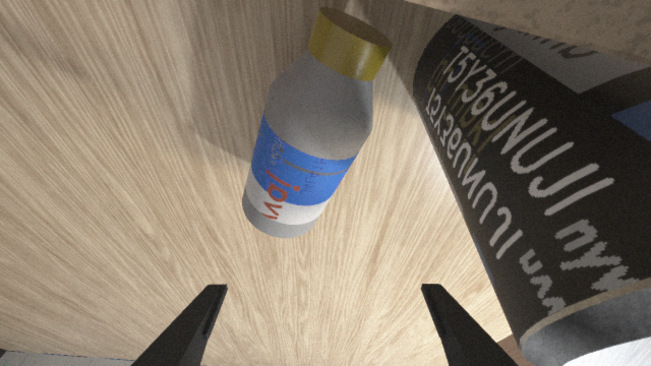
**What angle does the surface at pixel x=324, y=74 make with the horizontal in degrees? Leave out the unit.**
36

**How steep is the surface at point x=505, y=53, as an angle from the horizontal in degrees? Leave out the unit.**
90

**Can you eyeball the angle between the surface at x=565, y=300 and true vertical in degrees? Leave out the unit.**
1

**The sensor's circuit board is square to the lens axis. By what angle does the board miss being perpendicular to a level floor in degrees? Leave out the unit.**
46

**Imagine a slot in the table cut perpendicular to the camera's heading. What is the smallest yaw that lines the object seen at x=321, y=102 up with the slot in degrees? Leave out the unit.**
68

